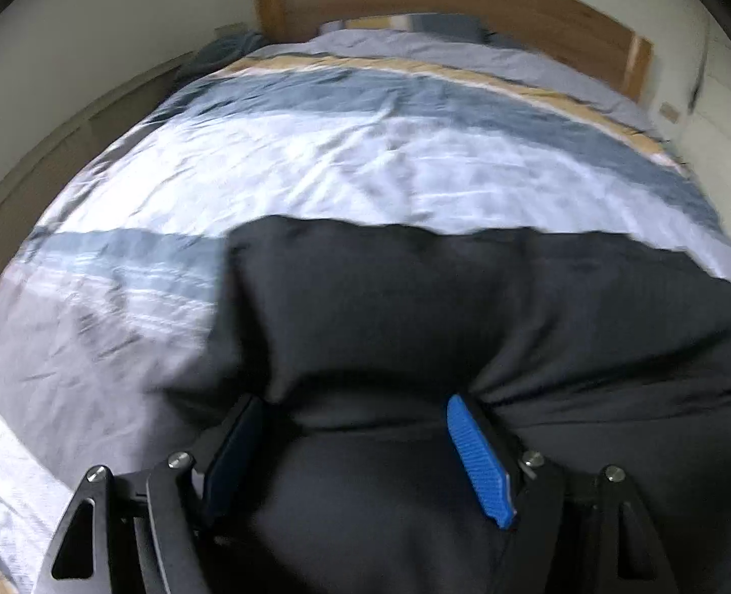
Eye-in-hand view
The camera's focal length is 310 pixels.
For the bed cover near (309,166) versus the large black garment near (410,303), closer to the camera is the large black garment.
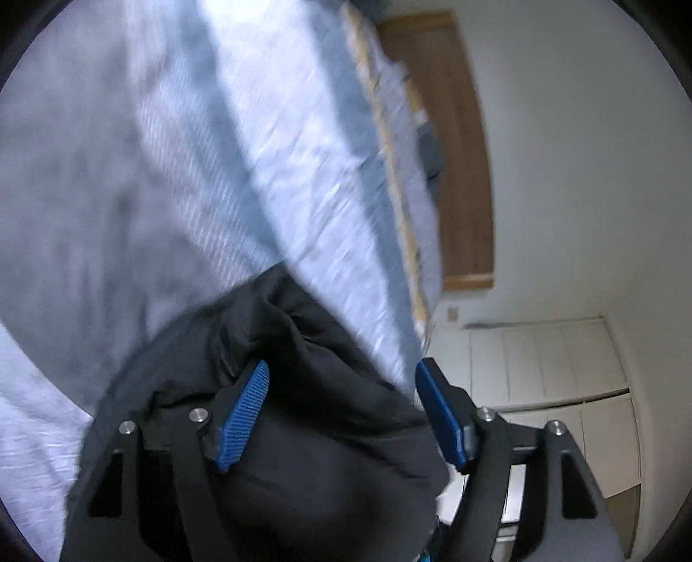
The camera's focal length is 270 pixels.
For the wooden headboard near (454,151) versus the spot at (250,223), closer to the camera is the spot at (250,223).
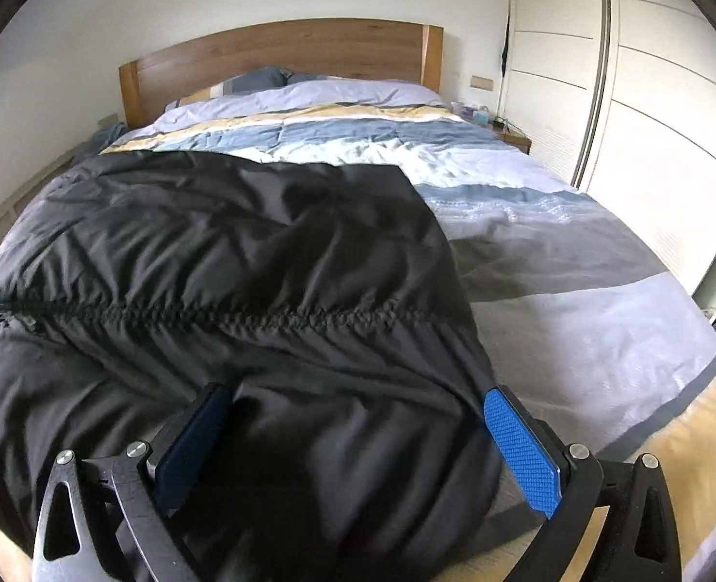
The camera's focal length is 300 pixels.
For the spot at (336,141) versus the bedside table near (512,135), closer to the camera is the spot at (336,141).
